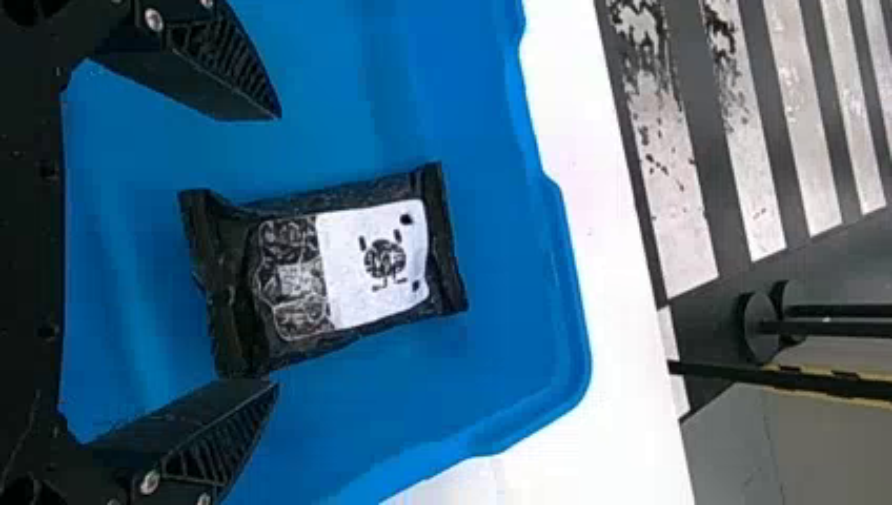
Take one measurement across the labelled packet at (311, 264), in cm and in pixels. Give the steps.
Physical span ≈ 12.9 cm
Opposite edges: (201, 287), (450, 237)
Span in the image = √((450 - 201)² + (287 - 237)²) = 254 px
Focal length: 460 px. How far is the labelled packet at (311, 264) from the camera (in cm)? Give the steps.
Distance = focal length × physical span / span in the image = 460 × 12.9 / 254 = 23.4 cm
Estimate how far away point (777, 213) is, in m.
2.32
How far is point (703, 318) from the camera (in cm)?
183.5
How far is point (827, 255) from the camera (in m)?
2.63
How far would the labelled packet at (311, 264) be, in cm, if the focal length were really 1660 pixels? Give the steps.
Distance = focal length × physical span / span in the image = 1660 × 12.9 / 254 = 84.3 cm
